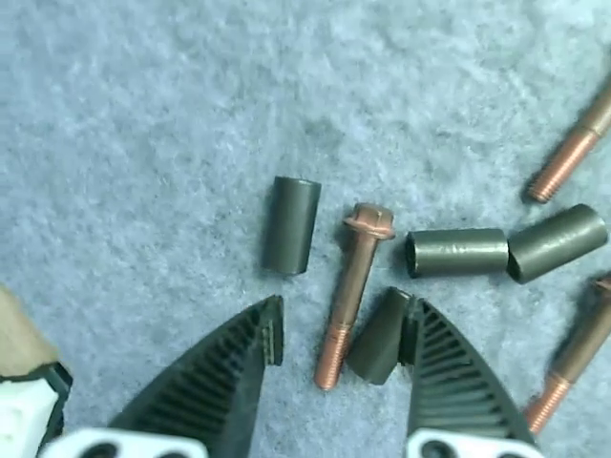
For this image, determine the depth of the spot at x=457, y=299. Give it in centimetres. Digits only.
17.2
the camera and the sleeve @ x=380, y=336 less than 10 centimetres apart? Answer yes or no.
no
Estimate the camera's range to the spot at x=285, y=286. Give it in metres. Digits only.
0.172
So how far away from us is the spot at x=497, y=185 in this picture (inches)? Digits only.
6.6
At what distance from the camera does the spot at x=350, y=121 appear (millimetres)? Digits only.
164
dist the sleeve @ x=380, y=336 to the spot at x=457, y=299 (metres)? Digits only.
0.037
